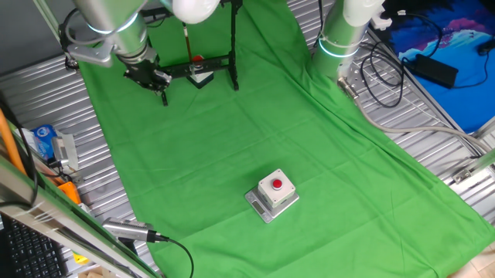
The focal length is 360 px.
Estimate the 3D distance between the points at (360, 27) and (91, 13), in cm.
69.7
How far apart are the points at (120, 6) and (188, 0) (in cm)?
13.1
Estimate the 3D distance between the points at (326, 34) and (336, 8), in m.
0.09
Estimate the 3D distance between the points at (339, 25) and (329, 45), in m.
0.09
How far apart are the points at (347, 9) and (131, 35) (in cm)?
55.0
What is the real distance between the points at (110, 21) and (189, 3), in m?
0.15
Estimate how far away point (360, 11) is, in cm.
91.8
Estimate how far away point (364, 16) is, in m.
0.94
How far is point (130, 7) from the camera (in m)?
0.64
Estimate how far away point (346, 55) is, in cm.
107.6
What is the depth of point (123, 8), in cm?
61.8
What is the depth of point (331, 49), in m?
1.07
